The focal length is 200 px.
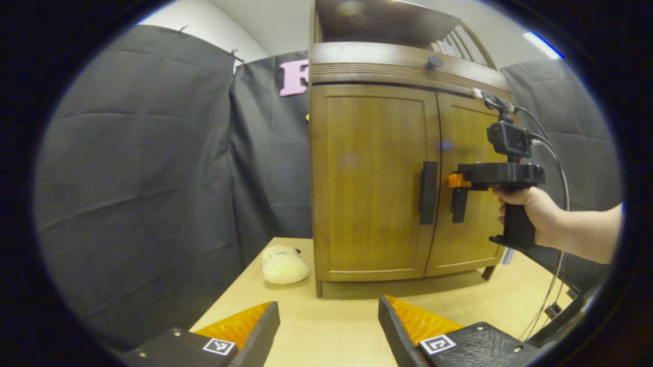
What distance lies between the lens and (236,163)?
1.087 meters

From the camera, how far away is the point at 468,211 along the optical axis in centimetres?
38.4

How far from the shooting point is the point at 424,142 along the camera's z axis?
0.379 m

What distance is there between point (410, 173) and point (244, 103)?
1093 mm

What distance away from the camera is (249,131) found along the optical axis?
1.069 m

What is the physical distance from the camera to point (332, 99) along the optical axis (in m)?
0.381

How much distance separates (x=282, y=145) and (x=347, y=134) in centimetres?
74.4

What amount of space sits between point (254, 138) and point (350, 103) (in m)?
0.838

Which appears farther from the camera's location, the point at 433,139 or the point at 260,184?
the point at 260,184

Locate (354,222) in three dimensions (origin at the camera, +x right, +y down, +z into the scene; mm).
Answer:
(63, 96, 421)

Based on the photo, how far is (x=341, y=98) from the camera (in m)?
0.380

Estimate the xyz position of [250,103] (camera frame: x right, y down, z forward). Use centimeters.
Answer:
(-45.1, -56.8, 105.8)

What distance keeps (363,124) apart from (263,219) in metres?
0.949

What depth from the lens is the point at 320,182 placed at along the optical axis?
0.411 metres

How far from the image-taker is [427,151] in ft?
1.251

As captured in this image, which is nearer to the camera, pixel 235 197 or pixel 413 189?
pixel 413 189

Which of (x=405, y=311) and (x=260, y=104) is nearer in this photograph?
(x=405, y=311)
